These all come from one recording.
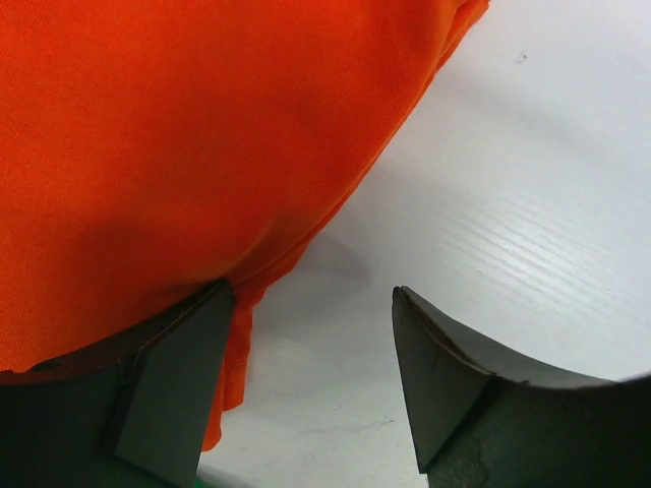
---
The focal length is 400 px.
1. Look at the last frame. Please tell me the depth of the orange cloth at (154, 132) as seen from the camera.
approx. 4.6 in
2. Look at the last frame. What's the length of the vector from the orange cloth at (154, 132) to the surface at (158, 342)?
approx. 2.5 in
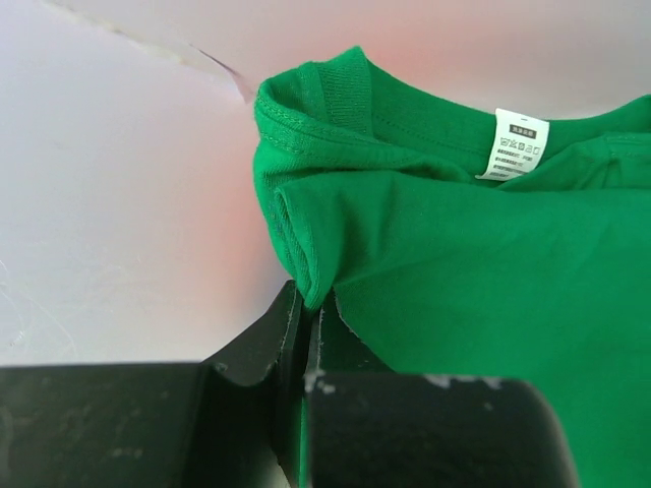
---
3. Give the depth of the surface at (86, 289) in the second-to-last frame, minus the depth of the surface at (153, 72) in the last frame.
-7.7 in
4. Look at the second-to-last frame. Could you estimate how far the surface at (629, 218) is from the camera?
approx. 6.6 in
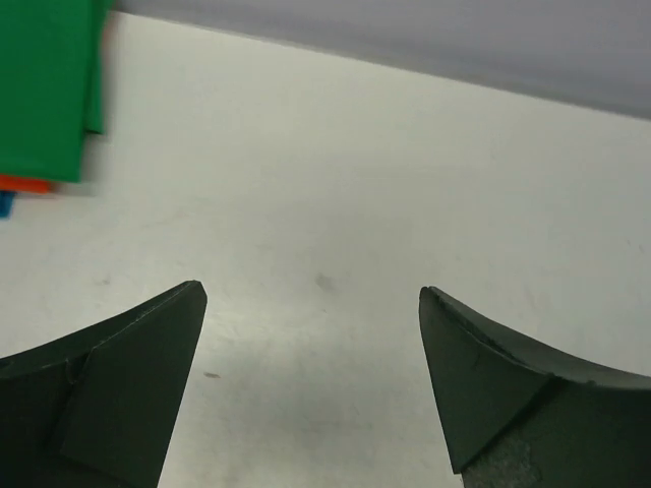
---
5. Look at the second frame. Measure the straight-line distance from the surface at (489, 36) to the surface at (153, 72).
approx. 10.3 in
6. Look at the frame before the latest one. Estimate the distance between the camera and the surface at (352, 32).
approx. 11.4 in
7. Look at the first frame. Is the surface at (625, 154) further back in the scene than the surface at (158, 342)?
yes
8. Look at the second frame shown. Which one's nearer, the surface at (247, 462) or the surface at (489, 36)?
the surface at (247, 462)
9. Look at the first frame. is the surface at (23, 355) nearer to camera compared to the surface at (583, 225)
yes
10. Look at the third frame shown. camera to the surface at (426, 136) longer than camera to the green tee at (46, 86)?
yes
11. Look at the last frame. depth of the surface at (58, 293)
approx. 13.3 in
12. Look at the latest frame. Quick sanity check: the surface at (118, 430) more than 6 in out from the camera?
no
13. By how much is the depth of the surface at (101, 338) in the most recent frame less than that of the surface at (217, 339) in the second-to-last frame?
12.3 in
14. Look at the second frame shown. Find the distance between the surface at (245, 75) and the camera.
approx. 12.9 in
